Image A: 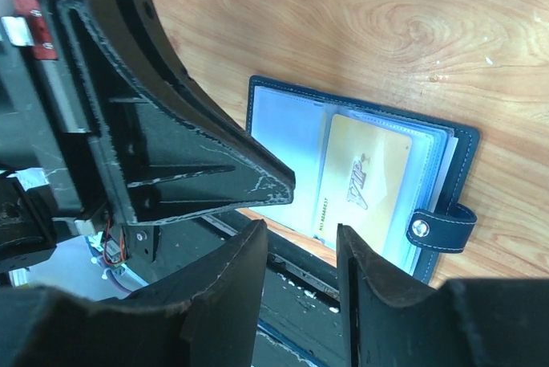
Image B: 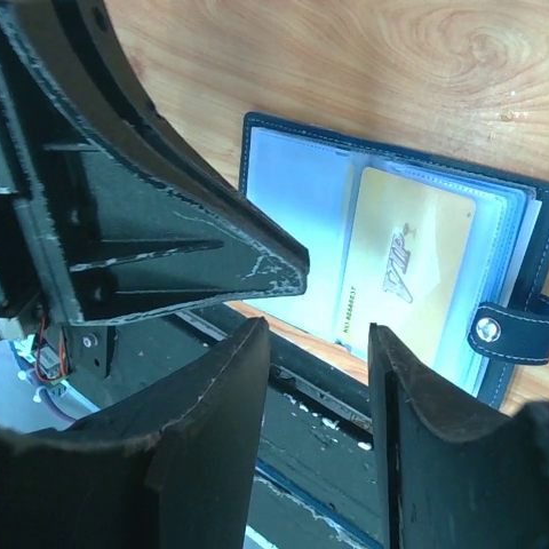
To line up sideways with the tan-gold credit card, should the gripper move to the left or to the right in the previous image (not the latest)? right
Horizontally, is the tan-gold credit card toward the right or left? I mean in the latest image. right
